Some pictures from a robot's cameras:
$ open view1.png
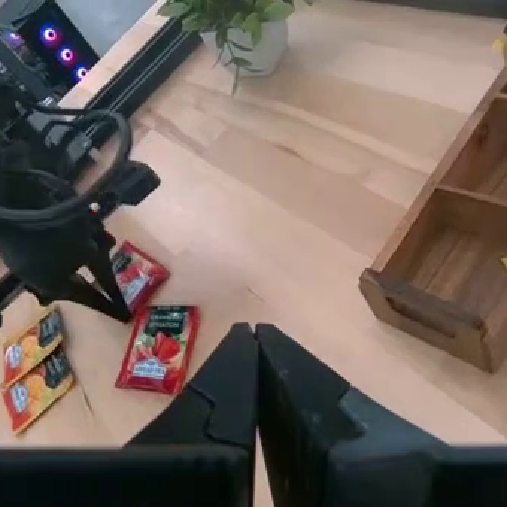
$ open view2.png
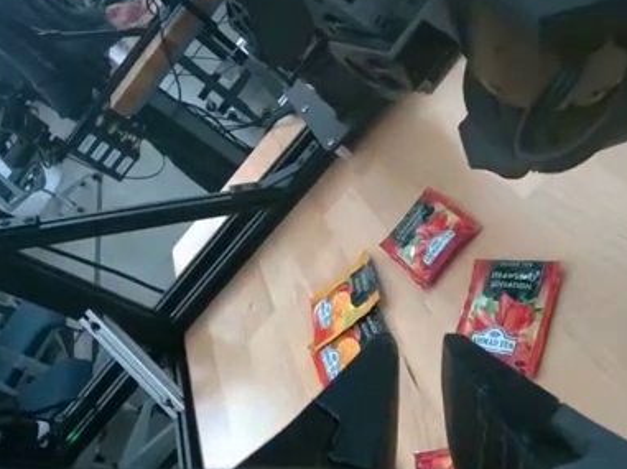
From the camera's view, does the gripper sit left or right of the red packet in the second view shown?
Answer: left
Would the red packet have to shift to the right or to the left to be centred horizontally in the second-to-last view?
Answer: right
